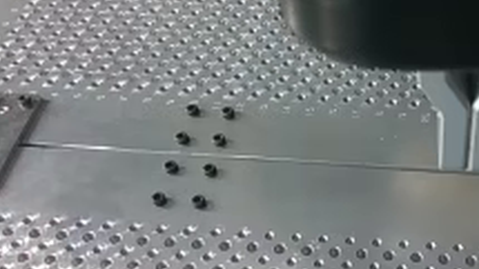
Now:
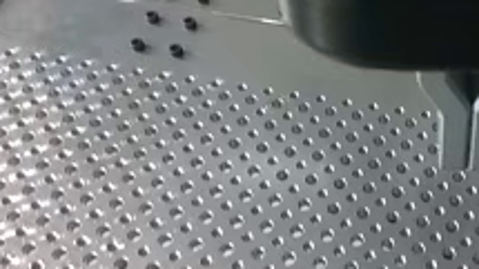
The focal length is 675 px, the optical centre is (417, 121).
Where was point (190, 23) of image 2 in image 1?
[210, 170]
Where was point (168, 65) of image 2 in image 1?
[192, 219]
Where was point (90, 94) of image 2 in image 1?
[115, 259]
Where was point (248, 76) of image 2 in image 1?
[273, 223]
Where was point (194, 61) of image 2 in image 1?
[218, 211]
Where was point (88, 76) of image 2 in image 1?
[111, 239]
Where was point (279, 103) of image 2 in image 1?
[309, 249]
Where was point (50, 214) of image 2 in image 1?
out of view
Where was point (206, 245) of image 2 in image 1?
out of view
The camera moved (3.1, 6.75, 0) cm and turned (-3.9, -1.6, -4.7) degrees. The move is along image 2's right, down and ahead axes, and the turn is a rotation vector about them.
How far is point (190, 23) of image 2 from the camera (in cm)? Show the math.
In image 1: (210, 170)
Lens distortion: small
Corrected for the turn = (210, 170) rotated by (3.9, 1.6, 4.7) degrees = (229, 108)
Parallax in y = 108 - 23 = 85 px
Pixels from centre = 108 - 121 = -13 px
Depth = (focal length * move down - pixels from centre * move ahead) / parallax = (675 * 6.75 - (-13) * 0) / 85 = (4556.25 - 0) / 85 = 4556.25 / 85 = 53.6 cm
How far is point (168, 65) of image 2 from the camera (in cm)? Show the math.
In image 1: (192, 219)
Lens distortion: small
Corrected for the turn = (192, 219) rotated by (3.9, 1.6, 4.7) degrees = (209, 154)
Parallax in y = 154 - 65 = 89 px
Pixels from centre = 154 - 121 = 33 px
Depth = (focal length * move down - pixels from centre * move ahead) / parallax = (675 * 6.75 - 33 * 0) / 89 = (4556.25 - 0) / 89 = 4556.25 / 89 = 51.2 cm
